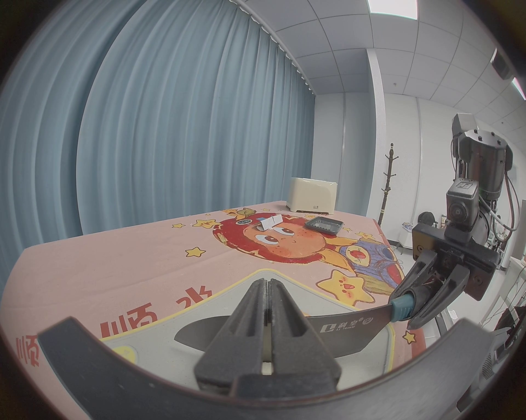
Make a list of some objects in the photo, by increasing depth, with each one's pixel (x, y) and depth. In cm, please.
1. black plastic tray: [322, 224]; 47.4 cm
2. cream toaster: [305, 195]; 63.4 cm

